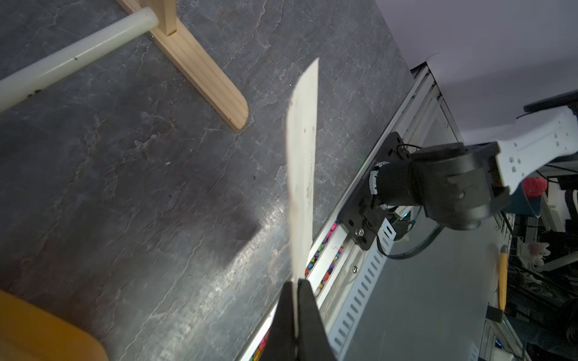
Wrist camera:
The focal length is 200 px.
Input: How far back from the lens is the point at 72,195? I need it in centimetres.
Output: approximately 15.2 cm
Input: Checking: how far is the point at 231,130 from my camera right now? I need it in centimetres.
Output: approximately 21.6 cm
Input: I need to know which of the point at 404,349 and the point at 102,49 is farther from the camera.
Output: the point at 404,349
Input: Would you say the point at 420,157 is behind the point at 219,273, depth-wise, from the camera's view? Return a boolean.
Output: true
Input: i need the depth for the point at 382,99
I need it in centimetres.
Output: approximately 35.5 cm
